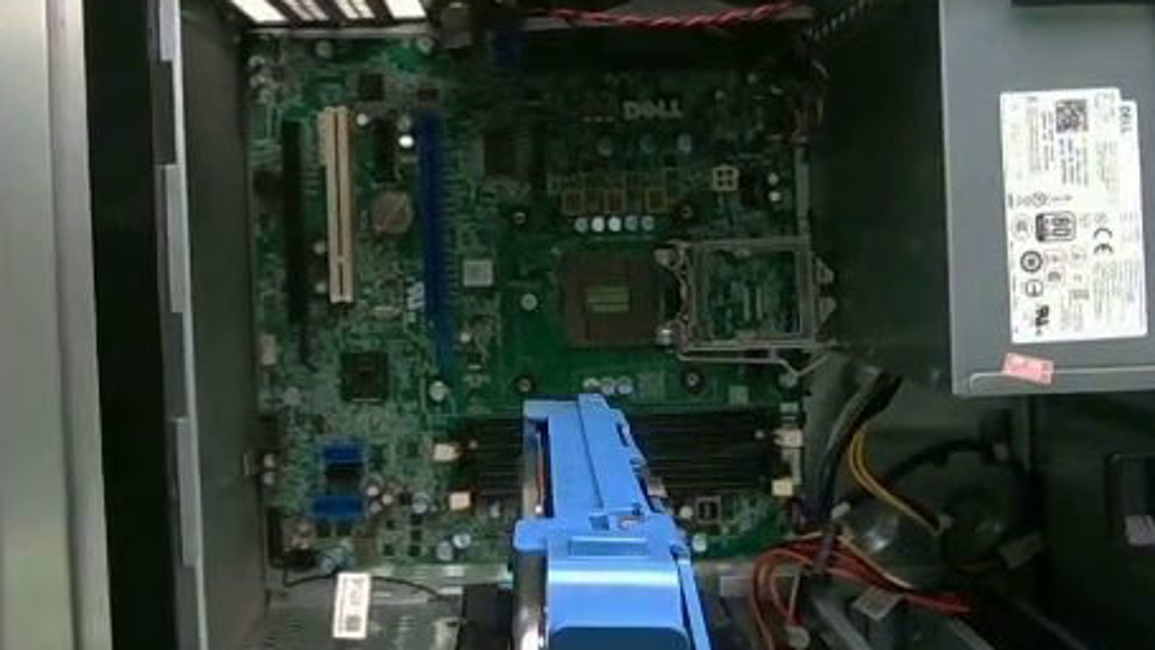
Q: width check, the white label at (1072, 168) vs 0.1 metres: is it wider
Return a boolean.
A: false
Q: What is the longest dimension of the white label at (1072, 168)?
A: 0.076 metres
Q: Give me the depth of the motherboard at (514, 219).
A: 0.450 metres
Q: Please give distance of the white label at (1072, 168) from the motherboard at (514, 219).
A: 0.225 metres
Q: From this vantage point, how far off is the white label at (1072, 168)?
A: 0.308 metres
